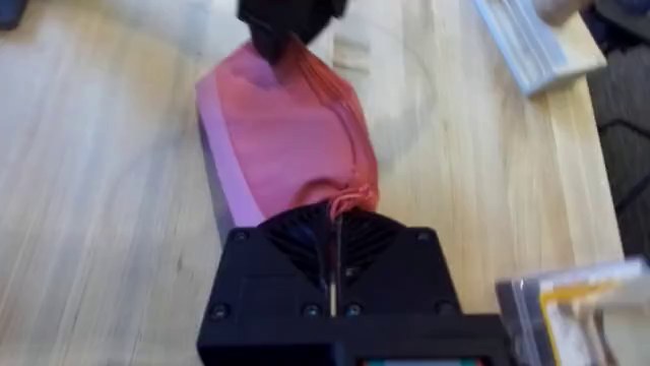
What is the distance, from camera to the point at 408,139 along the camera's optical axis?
423 mm

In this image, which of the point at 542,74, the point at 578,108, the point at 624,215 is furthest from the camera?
the point at 624,215

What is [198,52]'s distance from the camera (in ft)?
1.219

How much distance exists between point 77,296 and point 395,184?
0.297 m

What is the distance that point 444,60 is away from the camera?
1.583 feet

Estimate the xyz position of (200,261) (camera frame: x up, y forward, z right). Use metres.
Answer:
(-0.071, 0.311, -0.108)

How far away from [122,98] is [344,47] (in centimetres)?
24.2

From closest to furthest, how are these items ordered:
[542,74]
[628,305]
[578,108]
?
[628,305] < [542,74] < [578,108]

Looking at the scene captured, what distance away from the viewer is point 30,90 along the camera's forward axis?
31.0cm

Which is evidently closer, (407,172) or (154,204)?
(154,204)

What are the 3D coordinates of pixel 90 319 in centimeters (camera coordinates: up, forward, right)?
(-10.5, 27.4, -17.6)

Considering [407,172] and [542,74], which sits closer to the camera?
[407,172]

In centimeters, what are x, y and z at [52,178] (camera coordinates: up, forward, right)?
(-0.1, 29.5, -22.0)

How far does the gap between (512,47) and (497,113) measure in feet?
0.354

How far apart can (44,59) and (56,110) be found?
5.0cm

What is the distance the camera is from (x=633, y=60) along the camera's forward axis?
93.06 inches

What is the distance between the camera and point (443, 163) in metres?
0.429

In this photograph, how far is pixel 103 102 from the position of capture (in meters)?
0.326

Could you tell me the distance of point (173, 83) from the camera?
353mm

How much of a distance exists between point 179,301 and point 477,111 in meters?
0.401

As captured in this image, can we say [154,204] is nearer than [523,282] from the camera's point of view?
Yes

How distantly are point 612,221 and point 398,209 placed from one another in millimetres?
323

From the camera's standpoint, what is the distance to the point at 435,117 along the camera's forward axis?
0.447 metres
